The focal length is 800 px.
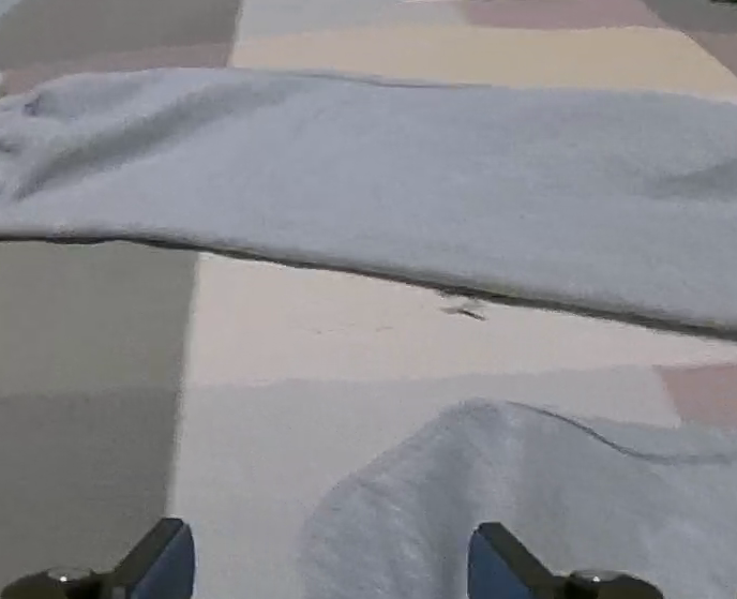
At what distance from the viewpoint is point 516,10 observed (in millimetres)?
616

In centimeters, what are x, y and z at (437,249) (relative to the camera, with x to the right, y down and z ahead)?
(2.9, -2.2, 34.0)

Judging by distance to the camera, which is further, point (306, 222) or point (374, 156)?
point (374, 156)

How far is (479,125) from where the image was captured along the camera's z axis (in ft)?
1.398

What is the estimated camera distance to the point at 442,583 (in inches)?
7.75

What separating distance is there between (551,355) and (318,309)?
0.092 m

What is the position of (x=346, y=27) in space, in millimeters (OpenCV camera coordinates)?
(-15, -205, 579)

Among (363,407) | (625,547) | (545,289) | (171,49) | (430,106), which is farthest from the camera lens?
(171,49)

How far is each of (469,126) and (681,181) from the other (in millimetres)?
118

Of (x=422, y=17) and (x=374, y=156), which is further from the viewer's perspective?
(x=422, y=17)

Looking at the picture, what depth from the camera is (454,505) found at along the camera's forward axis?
214 millimetres

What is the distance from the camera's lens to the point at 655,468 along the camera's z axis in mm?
246

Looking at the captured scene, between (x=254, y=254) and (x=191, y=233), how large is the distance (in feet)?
0.105

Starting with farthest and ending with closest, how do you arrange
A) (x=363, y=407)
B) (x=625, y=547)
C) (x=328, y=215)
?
(x=328, y=215) > (x=363, y=407) > (x=625, y=547)

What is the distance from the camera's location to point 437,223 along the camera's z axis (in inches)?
13.95

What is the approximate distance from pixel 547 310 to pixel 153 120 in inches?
9.46

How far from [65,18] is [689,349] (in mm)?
600

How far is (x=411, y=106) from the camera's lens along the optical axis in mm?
443

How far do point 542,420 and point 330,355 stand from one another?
82 mm

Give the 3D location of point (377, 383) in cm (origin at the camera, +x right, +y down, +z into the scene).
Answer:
(0.3, 2.9, 28.1)

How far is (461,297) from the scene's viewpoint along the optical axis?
1.050 ft

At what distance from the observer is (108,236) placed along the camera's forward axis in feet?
1.175

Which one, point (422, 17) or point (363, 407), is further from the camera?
point (422, 17)
